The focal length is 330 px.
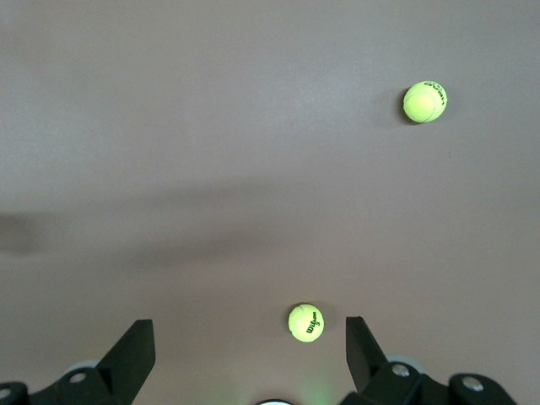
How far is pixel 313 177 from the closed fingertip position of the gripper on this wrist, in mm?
467

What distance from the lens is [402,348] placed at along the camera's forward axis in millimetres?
683

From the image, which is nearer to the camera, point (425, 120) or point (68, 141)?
point (425, 120)

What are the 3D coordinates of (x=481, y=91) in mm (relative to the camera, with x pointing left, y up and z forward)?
(-373, 200, 576)

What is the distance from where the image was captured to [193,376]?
69.8 cm

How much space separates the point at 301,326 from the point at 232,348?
17.4cm

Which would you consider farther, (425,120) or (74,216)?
(74,216)

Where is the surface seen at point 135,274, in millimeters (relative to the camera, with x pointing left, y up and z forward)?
(273, -141, 649)

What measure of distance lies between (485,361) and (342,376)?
0.998ft

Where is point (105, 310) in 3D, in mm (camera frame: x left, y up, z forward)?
(343, -218, 666)

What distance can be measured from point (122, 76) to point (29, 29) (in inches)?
6.69

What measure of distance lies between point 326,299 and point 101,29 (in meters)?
0.65

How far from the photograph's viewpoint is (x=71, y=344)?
0.68 meters

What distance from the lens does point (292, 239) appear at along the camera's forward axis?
634mm

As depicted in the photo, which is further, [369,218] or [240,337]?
[240,337]

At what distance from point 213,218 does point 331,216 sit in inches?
8.88

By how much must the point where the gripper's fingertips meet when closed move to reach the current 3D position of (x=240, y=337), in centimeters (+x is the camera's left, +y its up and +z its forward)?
(5.6, -22.0, 51.5)

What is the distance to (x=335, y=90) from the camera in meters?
0.58

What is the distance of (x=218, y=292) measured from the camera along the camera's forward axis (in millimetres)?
657

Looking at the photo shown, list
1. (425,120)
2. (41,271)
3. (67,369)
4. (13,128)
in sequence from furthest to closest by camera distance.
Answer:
1. (67,369)
2. (41,271)
3. (13,128)
4. (425,120)

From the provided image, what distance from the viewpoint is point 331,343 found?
2.234 ft

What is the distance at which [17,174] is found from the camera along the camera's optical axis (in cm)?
60.7

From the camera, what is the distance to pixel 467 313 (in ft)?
2.18

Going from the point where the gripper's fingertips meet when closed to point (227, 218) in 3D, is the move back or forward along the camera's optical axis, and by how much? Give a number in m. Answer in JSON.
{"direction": "forward", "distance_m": 0.462}

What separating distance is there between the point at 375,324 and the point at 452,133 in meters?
0.40

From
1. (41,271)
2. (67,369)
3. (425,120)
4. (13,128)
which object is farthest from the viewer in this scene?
(67,369)

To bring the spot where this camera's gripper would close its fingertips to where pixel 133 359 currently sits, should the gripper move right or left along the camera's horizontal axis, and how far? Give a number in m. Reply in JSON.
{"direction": "left", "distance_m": 0.043}
